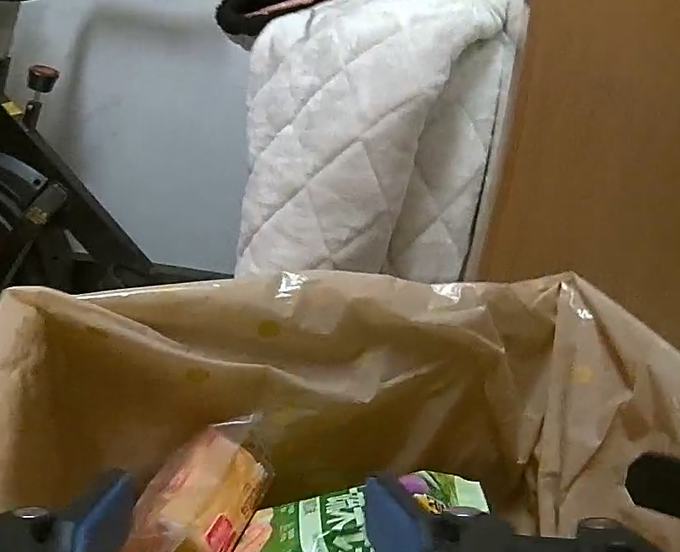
* **brown bag (x, y):** [342, 356]
* **farther one between the point at [460, 150] and the point at [651, 296]:** The point at [460, 150]
* **pixel of the white quilt:** [366, 128]
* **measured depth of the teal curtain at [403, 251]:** Not found
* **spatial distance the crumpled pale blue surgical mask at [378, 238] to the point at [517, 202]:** Not visible
